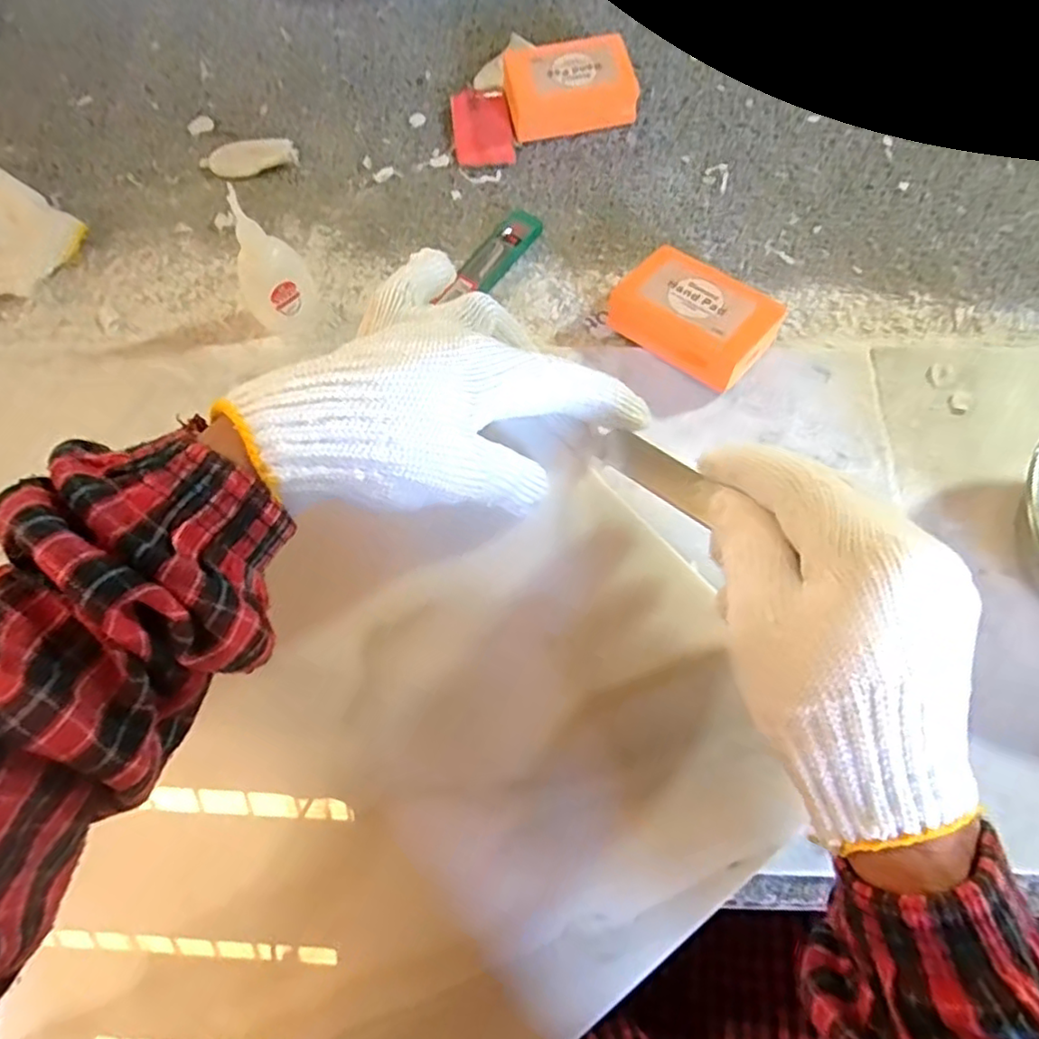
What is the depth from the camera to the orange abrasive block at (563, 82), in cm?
48.6
